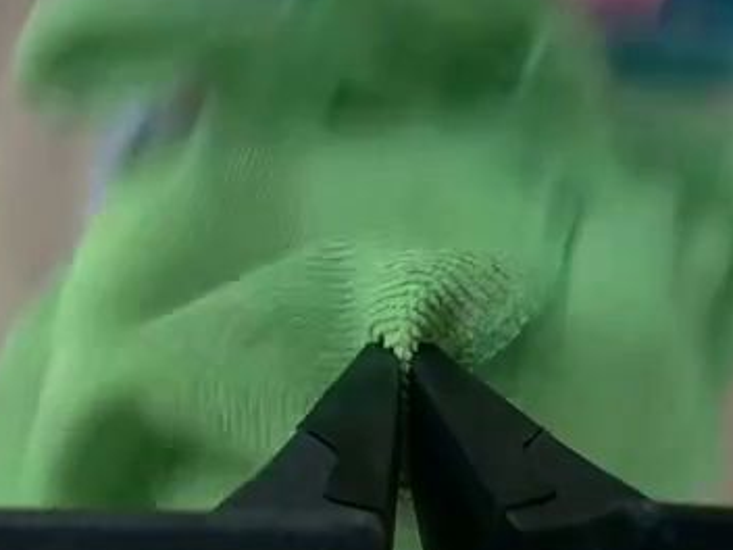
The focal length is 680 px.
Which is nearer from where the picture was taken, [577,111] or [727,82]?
[577,111]

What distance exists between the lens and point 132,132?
235 millimetres

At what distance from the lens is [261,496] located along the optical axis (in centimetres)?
6.1

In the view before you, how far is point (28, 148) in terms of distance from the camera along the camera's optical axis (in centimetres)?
23.4

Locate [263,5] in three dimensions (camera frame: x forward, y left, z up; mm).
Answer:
(140, 22, 57)

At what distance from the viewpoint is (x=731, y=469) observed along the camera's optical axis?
0.27m

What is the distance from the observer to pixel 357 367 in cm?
9.3

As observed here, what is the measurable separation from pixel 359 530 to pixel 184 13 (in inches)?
5.18

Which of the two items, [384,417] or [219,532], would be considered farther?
[384,417]

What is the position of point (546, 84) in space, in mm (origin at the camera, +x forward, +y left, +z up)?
(148, -39, 42)

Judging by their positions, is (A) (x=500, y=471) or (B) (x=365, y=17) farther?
(B) (x=365, y=17)

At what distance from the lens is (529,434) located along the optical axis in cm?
7.4

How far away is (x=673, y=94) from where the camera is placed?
24.6cm

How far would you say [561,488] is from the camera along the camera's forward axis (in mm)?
64

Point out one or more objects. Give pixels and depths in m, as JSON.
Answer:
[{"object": "green towel", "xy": [442, 294], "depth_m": 0.106}]

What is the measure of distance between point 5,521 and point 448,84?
131mm

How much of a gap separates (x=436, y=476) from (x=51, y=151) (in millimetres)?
207

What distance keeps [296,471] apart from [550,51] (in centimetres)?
11.5
